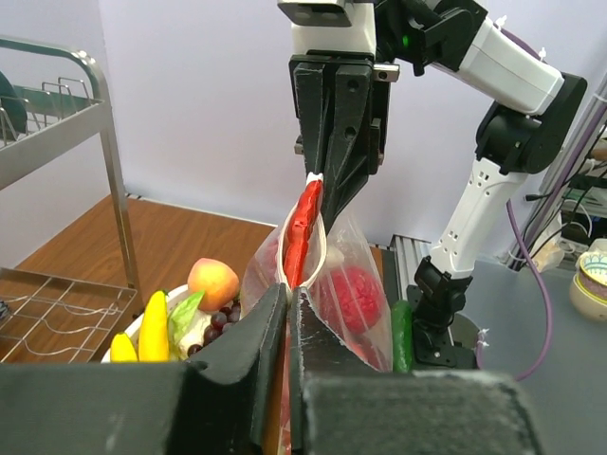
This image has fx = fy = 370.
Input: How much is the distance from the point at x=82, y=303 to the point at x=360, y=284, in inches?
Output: 19.8 in
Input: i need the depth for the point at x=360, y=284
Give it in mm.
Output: 314 mm
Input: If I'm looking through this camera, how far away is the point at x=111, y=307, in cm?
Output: 59.1 cm
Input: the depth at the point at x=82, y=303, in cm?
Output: 59.3 cm
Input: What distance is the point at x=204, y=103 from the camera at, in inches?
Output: 33.7 in
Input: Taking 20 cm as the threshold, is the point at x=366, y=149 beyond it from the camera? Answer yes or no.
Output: yes
